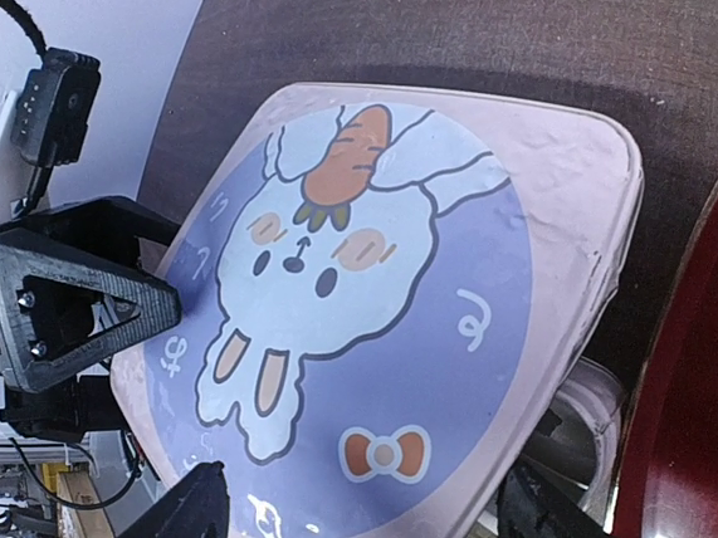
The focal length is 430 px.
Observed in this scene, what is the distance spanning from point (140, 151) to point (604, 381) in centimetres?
58.6

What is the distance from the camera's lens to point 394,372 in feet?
0.345

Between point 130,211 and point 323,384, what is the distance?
159 mm

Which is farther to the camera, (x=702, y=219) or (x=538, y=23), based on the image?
(x=538, y=23)

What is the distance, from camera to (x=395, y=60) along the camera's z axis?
0.718ft

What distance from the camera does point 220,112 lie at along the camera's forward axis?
356 millimetres

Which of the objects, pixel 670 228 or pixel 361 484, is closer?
pixel 361 484

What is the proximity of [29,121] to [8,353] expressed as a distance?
10.0 centimetres

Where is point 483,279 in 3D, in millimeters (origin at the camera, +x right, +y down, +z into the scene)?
(31, 3, 102)

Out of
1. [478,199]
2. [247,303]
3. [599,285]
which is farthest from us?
[247,303]

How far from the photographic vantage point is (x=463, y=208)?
11.3cm

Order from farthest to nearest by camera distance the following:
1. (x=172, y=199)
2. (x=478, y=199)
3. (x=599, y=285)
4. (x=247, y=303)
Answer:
(x=172, y=199)
(x=247, y=303)
(x=478, y=199)
(x=599, y=285)

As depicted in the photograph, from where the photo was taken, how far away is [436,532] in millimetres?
84

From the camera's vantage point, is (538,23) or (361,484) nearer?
(361,484)

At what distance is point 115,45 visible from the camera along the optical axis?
1.453 ft

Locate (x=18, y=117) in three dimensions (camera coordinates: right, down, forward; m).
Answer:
(-0.152, -0.066, 0.139)

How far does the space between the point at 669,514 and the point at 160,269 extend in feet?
0.803

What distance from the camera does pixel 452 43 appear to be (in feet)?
0.638

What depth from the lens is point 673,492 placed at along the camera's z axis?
107 mm

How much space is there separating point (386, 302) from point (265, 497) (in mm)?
68

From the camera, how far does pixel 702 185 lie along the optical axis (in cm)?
11.5

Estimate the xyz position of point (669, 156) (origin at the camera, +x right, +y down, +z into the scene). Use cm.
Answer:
(11.4, -4.0, 12.4)

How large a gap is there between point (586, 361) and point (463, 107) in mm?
99
